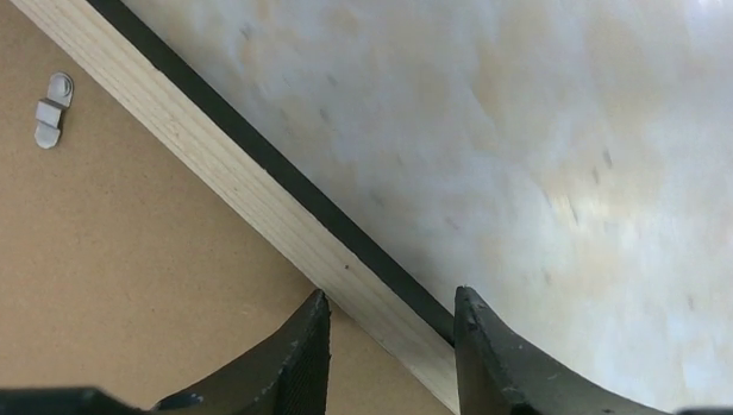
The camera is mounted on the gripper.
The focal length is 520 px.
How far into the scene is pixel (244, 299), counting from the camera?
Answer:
Roughly 0.164 m.
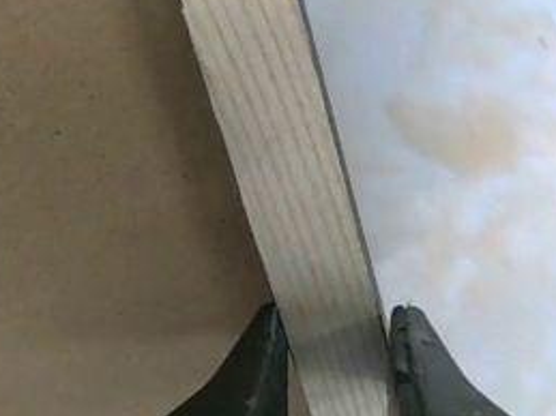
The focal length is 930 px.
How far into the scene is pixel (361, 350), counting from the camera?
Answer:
Roughly 0.155 m.
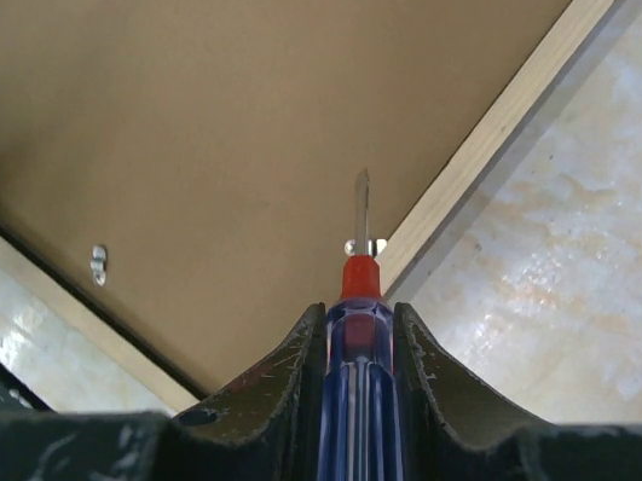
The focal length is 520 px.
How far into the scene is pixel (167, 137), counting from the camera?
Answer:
Roughly 0.292 m.
